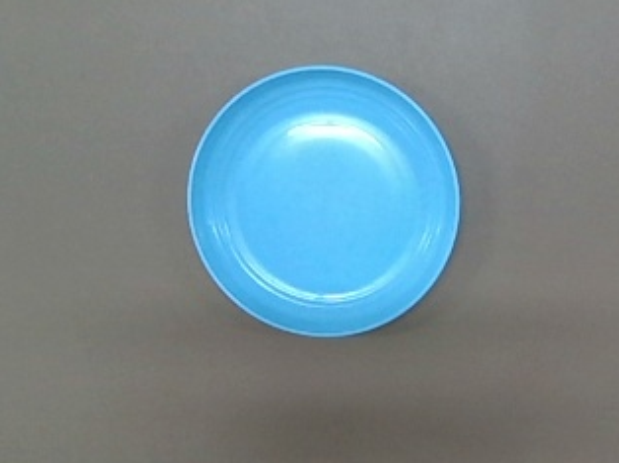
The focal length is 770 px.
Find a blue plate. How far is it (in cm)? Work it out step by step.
Pixel: (324, 182)
Edge pixels: (190, 201), (458, 201)
Span in the image = 458 - 190 = 268 px
Actual span: about 19.6 cm
Distance from the camera = focal length * actual span / span in the image = 770 * 19.6 / 268 = 56.3 cm
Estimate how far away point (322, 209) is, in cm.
57.4
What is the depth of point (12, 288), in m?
0.588
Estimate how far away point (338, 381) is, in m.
0.608
